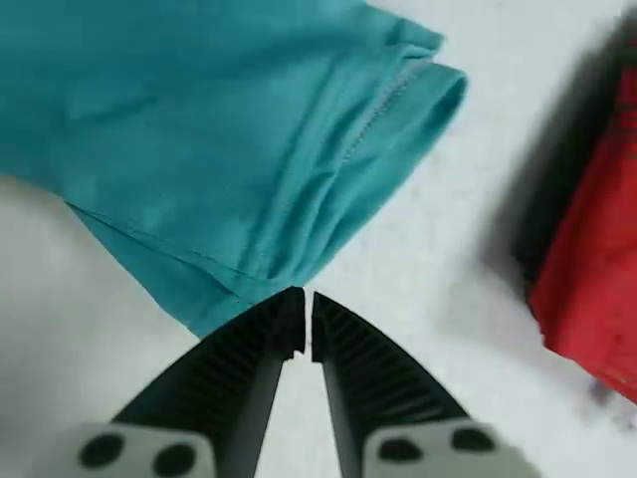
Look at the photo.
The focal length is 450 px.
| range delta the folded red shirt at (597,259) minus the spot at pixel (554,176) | -3.4cm |
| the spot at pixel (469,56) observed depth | 20.2cm |
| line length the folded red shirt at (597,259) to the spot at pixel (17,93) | 23.3cm |
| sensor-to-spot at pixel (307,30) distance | 19.0cm |
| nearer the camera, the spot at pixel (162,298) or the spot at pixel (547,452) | the spot at pixel (162,298) |
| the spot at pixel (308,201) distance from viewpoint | 19.1cm |
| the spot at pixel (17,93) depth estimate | 17.6cm |
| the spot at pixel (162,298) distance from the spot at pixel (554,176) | 18.0cm |
